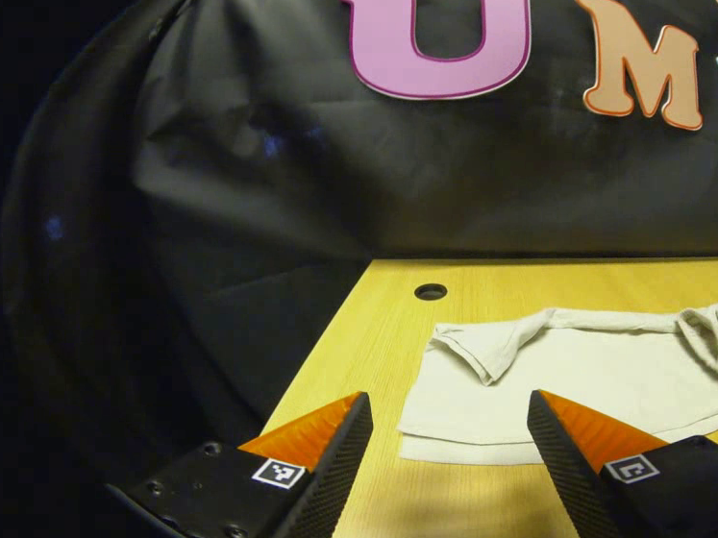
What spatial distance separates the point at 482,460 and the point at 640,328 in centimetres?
28.8

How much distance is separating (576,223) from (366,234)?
39.4 centimetres

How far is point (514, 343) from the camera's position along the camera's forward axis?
285mm

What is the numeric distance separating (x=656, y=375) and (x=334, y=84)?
2.023 ft

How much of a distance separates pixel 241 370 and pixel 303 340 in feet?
0.556

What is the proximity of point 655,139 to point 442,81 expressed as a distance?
409 millimetres

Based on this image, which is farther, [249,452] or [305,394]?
[305,394]

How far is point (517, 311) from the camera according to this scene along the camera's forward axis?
0.391 meters

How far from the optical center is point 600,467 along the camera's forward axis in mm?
52

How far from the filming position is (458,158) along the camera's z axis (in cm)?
43.2

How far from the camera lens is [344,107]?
1.364ft

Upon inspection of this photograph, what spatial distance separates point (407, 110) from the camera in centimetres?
40.2

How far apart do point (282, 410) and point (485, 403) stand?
8.53 inches

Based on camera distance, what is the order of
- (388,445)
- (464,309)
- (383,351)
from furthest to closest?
(464,309)
(383,351)
(388,445)

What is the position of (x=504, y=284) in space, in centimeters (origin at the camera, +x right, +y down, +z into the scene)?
(23.8, 3.1, 46.6)

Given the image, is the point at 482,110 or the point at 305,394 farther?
the point at 482,110

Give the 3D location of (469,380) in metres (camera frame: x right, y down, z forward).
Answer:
(0.111, 0.138, 0.293)

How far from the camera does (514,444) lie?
203 millimetres

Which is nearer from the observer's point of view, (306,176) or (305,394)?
(305,394)

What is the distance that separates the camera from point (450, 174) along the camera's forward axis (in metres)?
0.453

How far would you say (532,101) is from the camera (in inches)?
13.50

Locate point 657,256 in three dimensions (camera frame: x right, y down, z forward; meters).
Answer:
(0.621, -0.029, 0.422)

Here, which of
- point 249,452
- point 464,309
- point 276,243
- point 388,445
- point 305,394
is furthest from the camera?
point 276,243
